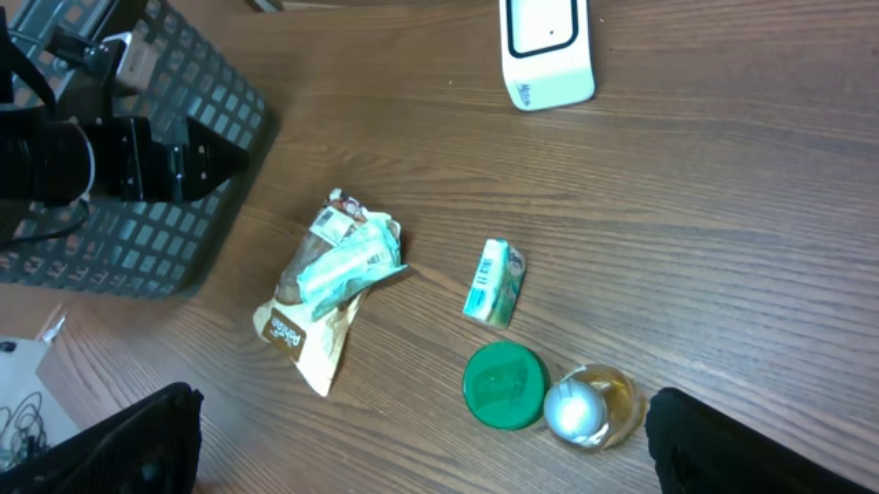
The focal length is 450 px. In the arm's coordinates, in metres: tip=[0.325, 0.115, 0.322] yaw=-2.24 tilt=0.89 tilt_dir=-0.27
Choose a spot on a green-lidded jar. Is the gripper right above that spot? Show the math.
Green-lidded jar: pixel (504, 384)
Spot straight below the gripper: (571, 415)
Error right in the image ≈ -0.061 m
Error up in the image ≈ 0.022 m
Image right, in the arm's axes = (cos(yaw), sin(yaw)) = (cos(-2.24), sin(-2.24)) = (-0.620, -0.784)
Image up, in the arm's axes = (-sin(yaw), cos(yaw)) = (0.784, -0.620)
Move = error right × image right + error up × image up = -0.061 × (-0.620, -0.784) + 0.022 × (0.784, -0.620) = (0.055, 0.034) m
New position = tip + move = (0.325, 0.115) + (0.055, 0.034) = (0.380, 0.149) m
Distance to move = √(0.055² + 0.034²) = 0.065 m
Lined up (within 0.02 m)? 0.065 ≥ 0.02, so no
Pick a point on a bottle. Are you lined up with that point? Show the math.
Bottle: pixel (594, 404)
Spot straight below the gripper: (571, 415)
Error right in the image ≈ 0.012 m
Error up in the image ≈ 0.006 m
Image right, in the arm's axes = (cos(yaw), sin(yaw)) = (cos(-2.24), sin(-2.24)) = (-0.620, -0.784)
Image up, in the arm's axes = (-sin(yaw), cos(yaw)) = (0.784, -0.620)
Move = error right × image right + error up × image up = 0.012 × (-0.620, -0.784) + 0.006 × (0.784, -0.620) = (-0.003, -0.013) m
New position = tip + move = (0.325, 0.115) + (-0.003, -0.013) = (0.322, 0.102) m
Distance to move = √((-0.003)² + (-0.013)²) = 0.013 m
Lined up (within 0.02 m)? 0.013 < 0.02, so yes
